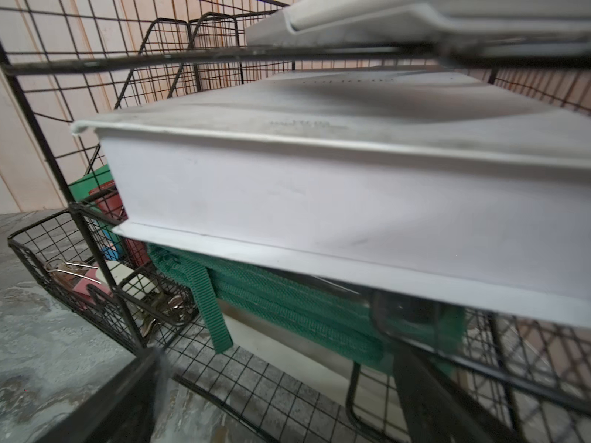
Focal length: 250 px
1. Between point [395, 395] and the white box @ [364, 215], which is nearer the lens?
The nearer one is the white box @ [364, 215].
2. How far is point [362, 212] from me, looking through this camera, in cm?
Depth: 7.7 cm.
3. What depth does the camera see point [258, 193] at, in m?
It's about 0.082 m away.
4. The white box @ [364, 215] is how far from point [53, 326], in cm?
That's roughly 33.0 cm.
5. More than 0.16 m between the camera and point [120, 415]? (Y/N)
N
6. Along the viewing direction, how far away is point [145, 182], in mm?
Roughly 93 mm.
